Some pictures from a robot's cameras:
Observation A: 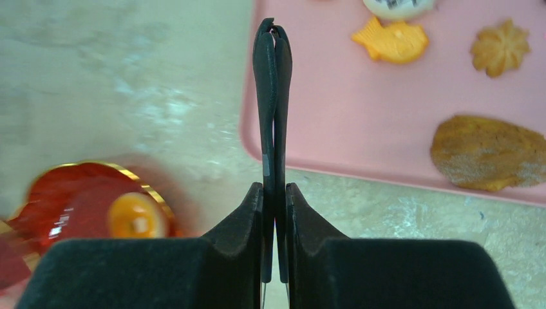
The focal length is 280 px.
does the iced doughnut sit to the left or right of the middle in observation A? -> Left
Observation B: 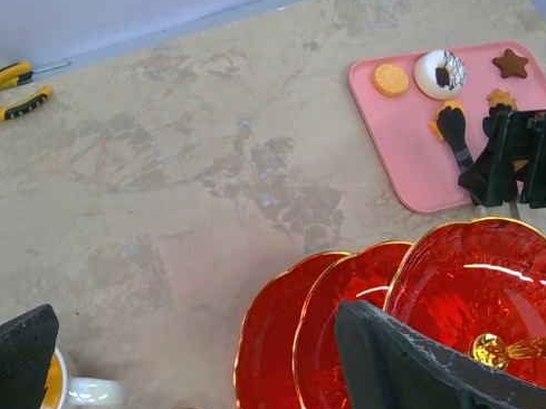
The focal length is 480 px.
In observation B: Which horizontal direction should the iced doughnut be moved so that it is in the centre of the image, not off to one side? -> Left
